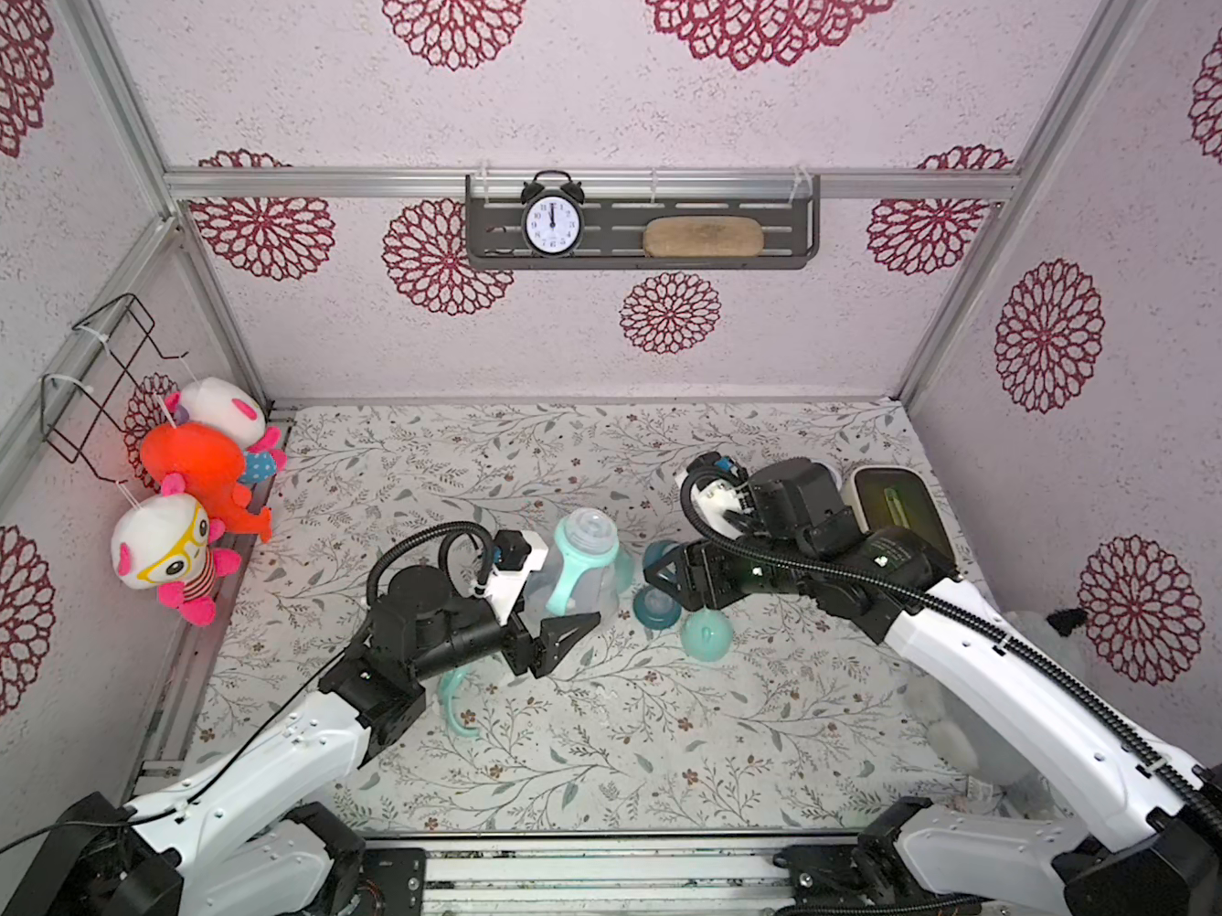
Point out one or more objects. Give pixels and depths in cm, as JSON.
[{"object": "orange plush toy", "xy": [206, 456], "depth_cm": 90.8}, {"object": "white plush red striped outfit", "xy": [166, 539], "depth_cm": 82.3}, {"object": "white plush blue polka-dot outfit", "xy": [220, 406], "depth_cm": 95.5}, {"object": "black alarm clock", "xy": [553, 216], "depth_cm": 91.2}, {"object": "black wire basket", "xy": [87, 408], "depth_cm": 77.1}, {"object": "wooden brush", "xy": [663, 237], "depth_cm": 92.2}]
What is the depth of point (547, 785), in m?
0.827
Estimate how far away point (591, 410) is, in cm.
123.8
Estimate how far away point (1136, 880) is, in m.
0.403
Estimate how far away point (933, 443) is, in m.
1.194
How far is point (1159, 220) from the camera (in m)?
0.767
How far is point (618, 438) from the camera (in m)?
1.190
